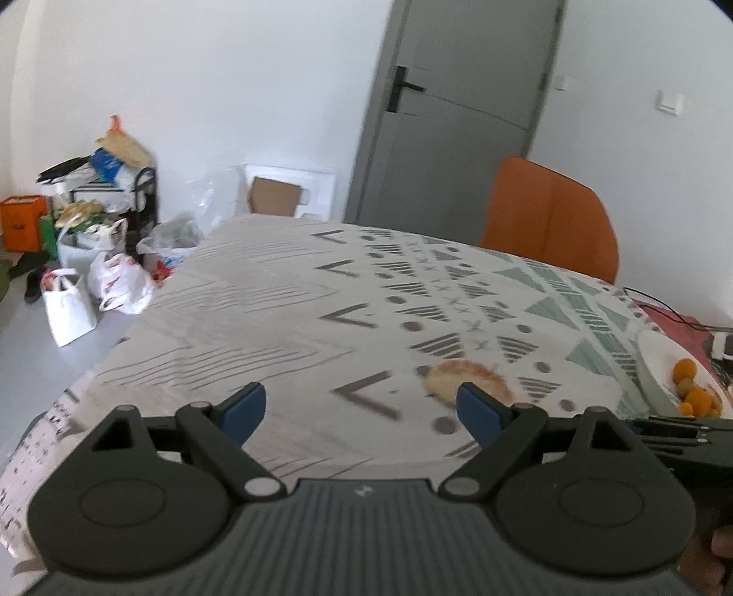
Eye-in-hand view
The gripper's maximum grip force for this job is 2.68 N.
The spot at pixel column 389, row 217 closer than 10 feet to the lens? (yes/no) Yes.
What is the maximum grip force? 2.68 N
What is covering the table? A patterned tablecloth
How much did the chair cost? I can't tell the chair's price from a photo.
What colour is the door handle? Black
